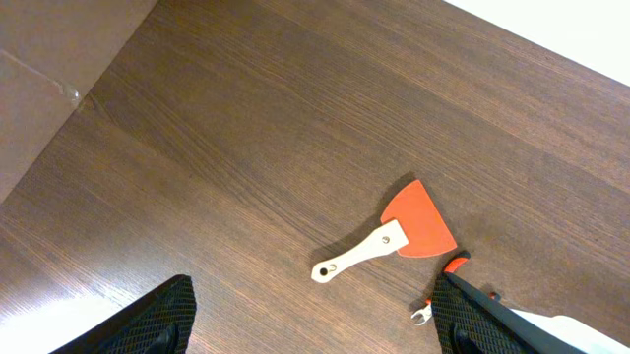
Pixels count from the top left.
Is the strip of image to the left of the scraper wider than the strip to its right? yes
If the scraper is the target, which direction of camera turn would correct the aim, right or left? right
